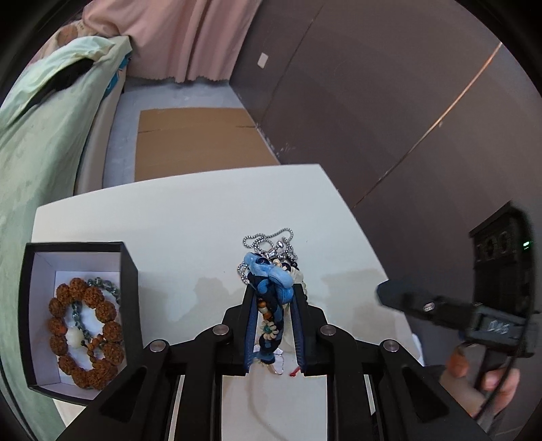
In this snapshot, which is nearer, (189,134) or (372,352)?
(372,352)

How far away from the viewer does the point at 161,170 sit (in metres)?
0.758

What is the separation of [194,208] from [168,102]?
1.264 meters

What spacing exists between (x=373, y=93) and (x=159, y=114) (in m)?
1.090

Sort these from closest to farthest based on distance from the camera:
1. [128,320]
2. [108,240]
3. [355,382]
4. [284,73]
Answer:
[355,382], [128,320], [108,240], [284,73]

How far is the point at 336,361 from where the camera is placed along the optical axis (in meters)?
0.061

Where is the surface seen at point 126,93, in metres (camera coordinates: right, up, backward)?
(-1.016, 0.989, -0.916)

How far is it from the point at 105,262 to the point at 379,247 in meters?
0.723

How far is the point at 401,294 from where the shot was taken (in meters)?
0.118

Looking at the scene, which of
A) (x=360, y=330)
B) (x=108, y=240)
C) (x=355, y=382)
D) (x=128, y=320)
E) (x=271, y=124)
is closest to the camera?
(x=355, y=382)

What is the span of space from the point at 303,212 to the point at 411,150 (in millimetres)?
472

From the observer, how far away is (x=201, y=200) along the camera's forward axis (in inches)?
9.08

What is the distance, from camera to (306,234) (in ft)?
0.860

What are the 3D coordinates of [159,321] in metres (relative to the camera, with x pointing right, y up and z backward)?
(-0.100, -0.075, -0.154)

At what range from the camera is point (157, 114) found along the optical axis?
912 mm

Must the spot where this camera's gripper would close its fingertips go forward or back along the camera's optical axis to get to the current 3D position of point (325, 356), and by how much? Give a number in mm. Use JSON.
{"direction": "back", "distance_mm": 62}

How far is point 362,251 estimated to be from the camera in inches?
11.13

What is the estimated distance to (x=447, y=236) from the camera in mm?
432

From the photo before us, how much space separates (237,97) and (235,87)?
0.338 ft

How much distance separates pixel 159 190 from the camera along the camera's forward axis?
215 mm

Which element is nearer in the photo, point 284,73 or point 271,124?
point 284,73

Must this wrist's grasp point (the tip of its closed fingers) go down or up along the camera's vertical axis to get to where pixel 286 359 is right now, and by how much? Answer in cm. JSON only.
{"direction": "down", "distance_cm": 8.6}

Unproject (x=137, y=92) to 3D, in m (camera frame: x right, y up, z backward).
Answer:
(-0.939, 0.991, -0.954)

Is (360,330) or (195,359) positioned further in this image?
(360,330)

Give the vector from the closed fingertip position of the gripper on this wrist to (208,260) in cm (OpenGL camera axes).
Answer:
(-6.4, 1.1, -7.0)

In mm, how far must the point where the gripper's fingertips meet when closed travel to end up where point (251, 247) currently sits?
100

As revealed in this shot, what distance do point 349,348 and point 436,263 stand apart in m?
0.608
